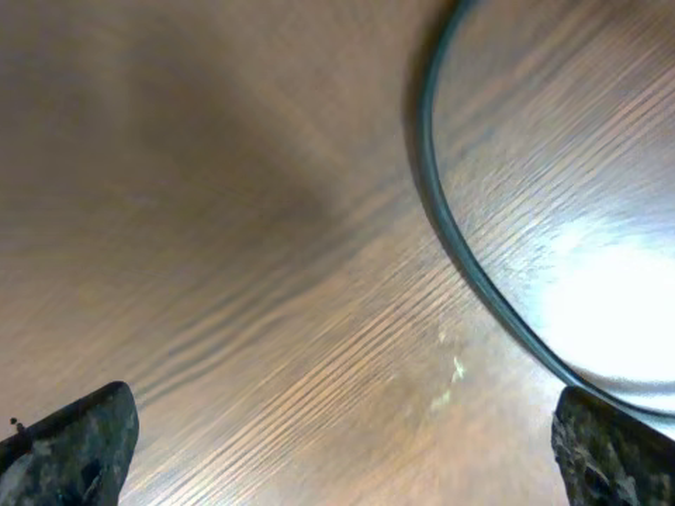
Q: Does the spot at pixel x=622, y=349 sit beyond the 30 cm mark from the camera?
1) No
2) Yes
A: 1)
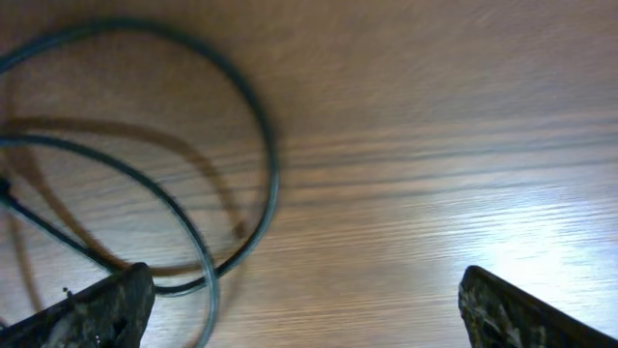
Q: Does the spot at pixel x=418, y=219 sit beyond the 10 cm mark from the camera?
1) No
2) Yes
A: 2)
